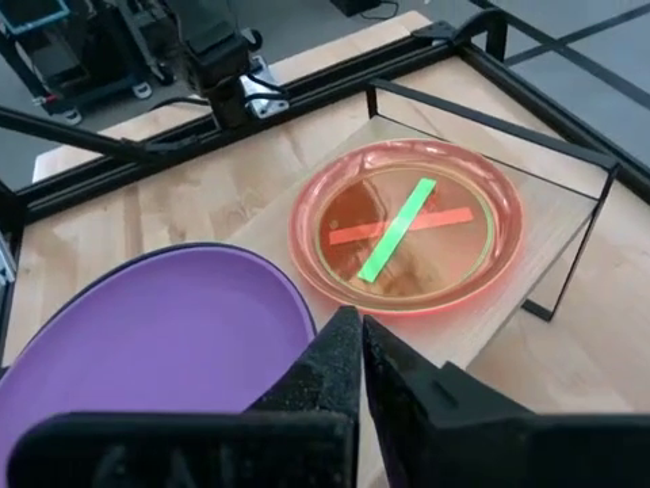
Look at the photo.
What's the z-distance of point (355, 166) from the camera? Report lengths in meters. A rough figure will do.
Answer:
0.35 meters.
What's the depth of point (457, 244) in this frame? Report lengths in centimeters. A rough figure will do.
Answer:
29 centimeters.
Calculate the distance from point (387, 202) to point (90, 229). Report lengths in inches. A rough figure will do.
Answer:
19 inches.
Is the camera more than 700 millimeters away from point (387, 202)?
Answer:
No.
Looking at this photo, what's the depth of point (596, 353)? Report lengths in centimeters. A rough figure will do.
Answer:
38 centimeters.
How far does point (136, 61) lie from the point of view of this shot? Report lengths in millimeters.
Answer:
2602 millimeters.
